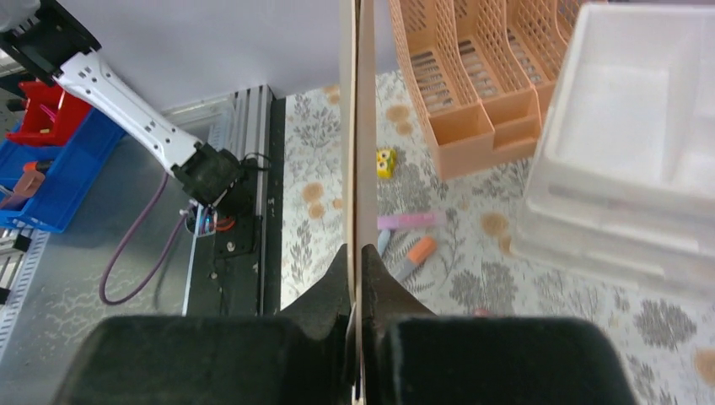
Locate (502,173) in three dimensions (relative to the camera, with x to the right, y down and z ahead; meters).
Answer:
(0.225, -0.053, 0.581)

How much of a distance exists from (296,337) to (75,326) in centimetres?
77.5

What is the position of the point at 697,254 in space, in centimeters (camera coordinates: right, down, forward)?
(32.5, 4.6, 34.8)

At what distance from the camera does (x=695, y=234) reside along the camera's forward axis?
33.2 centimetres

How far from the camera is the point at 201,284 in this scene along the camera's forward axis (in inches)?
23.46

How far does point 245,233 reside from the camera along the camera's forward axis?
0.620m

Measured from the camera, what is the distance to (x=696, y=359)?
413mm

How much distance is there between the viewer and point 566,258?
0.481 meters

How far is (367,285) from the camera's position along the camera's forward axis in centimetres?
9.7

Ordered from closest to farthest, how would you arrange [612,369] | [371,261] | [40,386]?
[612,369] < [371,261] < [40,386]

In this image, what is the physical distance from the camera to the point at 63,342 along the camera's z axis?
0.602 metres

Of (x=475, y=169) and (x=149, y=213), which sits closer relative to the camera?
(x=475, y=169)

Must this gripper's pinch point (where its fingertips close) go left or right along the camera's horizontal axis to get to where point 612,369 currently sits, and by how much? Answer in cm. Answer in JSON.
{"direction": "right", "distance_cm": 2.2}

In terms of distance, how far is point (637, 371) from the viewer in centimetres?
41.8

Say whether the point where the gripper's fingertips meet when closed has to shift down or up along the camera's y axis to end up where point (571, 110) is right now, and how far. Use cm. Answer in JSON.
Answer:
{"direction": "up", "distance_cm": 11.0}

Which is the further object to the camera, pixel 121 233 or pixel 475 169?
pixel 121 233

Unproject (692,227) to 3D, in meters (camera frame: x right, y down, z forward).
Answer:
(0.300, 0.019, 0.326)

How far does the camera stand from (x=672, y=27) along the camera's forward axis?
33.4 cm

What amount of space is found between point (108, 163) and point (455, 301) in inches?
30.98

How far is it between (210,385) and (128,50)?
0.875m

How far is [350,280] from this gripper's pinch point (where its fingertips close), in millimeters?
48

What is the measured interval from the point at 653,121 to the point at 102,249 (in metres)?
0.854

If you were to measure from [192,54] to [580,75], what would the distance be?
0.696 m

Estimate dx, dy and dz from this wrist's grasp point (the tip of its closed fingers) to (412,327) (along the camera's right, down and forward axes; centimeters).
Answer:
(0.6, -0.7, -11.6)

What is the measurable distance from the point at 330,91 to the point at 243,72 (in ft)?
0.651

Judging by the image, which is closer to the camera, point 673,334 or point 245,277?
point 673,334

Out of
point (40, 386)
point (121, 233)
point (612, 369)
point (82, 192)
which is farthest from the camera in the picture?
point (82, 192)
